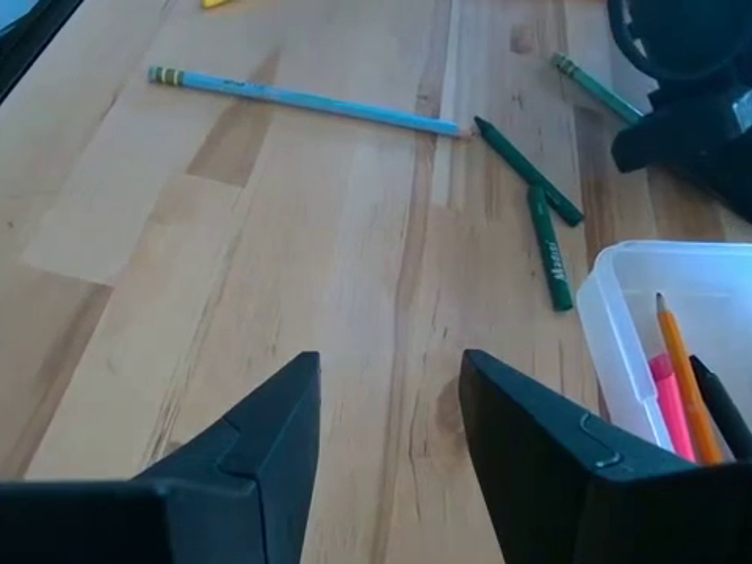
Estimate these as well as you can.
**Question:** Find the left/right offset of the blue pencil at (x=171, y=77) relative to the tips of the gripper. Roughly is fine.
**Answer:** My estimate is 11 centimetres left.

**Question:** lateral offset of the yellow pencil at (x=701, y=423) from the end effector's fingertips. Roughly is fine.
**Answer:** Estimate: 14 centimetres right.

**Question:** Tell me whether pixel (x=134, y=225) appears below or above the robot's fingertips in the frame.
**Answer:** In the frame, pixel (x=134, y=225) is above the robot's fingertips.

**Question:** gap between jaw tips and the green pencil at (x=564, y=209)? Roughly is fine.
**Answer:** About 21 centimetres.

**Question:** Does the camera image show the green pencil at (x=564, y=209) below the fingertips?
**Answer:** No.

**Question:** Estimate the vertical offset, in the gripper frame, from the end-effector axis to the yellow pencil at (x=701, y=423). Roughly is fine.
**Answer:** Move the gripper 8 centimetres down.

